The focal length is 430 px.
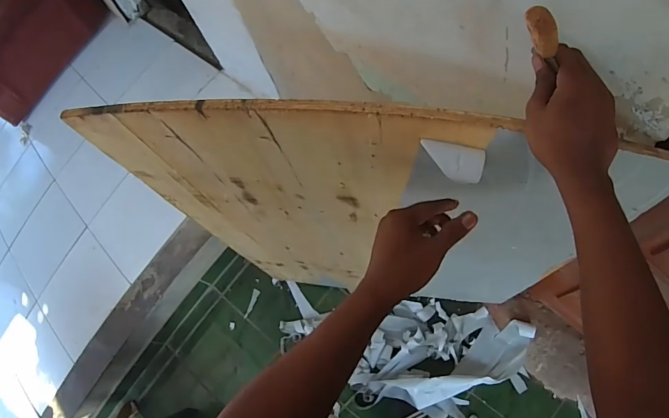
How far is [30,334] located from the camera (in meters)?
1.42

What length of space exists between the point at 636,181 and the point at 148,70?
1.84 metres

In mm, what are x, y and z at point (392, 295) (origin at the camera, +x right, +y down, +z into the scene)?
(62, 93, 456)

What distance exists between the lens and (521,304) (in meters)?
1.37

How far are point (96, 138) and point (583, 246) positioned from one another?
24.48 inches

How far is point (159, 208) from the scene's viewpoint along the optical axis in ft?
4.85

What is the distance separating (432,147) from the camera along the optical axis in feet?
1.47

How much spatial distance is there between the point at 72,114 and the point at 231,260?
3.645 ft

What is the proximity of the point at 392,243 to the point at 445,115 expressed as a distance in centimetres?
15.0

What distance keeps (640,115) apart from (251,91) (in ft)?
4.58

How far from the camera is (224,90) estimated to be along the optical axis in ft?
5.33

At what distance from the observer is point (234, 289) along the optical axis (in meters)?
1.59

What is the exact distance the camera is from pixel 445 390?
4.208 ft

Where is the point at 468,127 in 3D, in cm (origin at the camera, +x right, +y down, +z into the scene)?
(13.1, -8.3, 40.6)

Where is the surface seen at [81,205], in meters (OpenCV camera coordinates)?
(-1.032, -0.037, 1.539)

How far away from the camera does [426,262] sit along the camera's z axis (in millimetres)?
459

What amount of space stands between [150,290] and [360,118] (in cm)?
119.9

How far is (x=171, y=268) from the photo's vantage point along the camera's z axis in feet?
4.55
